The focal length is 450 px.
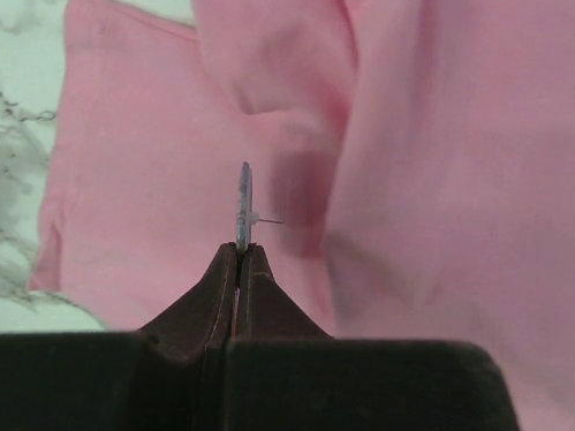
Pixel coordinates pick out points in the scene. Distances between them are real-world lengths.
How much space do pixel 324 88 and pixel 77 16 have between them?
122 mm

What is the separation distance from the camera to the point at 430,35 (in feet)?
0.46

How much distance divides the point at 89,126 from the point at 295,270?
12.4cm

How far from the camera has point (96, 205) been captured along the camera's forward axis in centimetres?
23.6

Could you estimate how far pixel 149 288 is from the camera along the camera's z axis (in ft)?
0.80

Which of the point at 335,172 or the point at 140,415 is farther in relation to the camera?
the point at 335,172

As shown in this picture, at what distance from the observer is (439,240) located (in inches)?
6.40

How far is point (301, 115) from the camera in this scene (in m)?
0.16

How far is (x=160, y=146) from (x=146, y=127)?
11mm

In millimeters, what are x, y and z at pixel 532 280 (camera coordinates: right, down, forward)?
(83, 22, 157)

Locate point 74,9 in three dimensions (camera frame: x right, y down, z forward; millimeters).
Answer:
(-95, -92, 192)

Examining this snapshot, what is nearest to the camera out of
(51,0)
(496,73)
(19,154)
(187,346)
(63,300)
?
(187,346)

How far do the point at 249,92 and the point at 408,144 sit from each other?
0.184 feet

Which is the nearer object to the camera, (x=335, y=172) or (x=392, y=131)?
(x=392, y=131)

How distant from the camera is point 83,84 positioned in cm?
20.7

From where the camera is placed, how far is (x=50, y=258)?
0.885 ft

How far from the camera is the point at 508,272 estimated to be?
159 millimetres

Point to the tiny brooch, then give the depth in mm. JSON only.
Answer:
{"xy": [244, 195], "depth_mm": 153}
